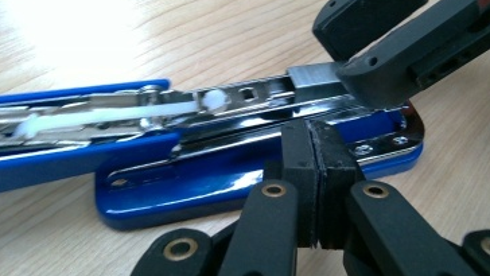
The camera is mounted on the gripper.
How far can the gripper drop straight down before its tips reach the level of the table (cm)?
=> Around 1.6 cm
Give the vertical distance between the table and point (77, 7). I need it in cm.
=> Around 0.0 cm
